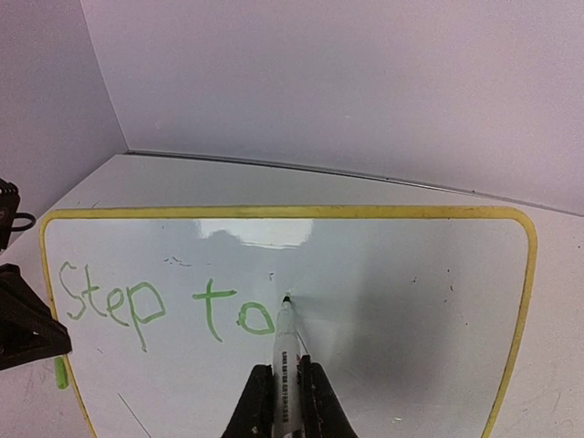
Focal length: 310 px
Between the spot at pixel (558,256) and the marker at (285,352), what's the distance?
17.0in
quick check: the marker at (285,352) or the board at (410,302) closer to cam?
the marker
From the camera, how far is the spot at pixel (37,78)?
19.8in
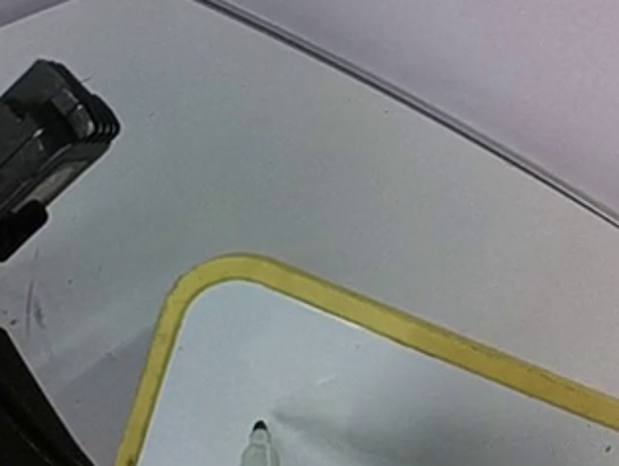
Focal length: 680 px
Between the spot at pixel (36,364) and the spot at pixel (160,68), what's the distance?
12.8in
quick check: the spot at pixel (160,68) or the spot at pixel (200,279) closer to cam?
the spot at pixel (200,279)
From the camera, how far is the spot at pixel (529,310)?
16.8in
